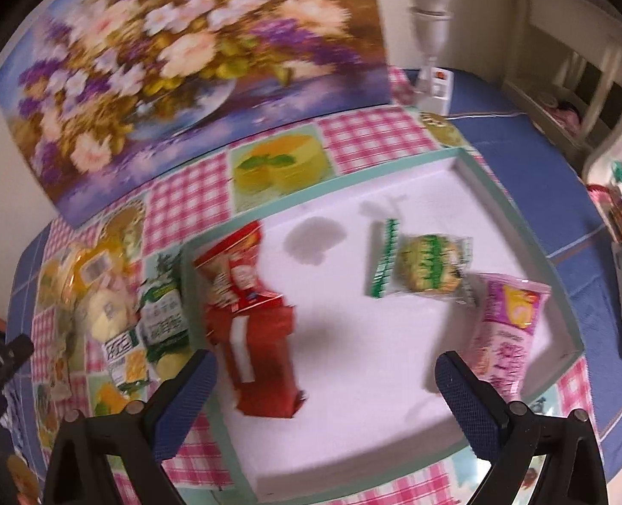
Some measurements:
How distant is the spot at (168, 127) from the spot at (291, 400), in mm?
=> In the real scene, the spot at (291, 400) and the spot at (168, 127) are separated by 349 mm, point to point.
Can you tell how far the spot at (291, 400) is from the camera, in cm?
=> From where the picture was taken, the spot at (291, 400) is about 15.0 cm away.
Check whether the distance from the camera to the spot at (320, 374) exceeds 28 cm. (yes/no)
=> no
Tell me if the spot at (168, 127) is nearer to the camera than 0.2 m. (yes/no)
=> no
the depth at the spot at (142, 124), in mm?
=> The distance from the camera to the spot at (142, 124) is 271 mm.
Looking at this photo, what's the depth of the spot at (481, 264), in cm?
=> Along the camera's viewing axis, the spot at (481, 264) is 19.2 cm out.
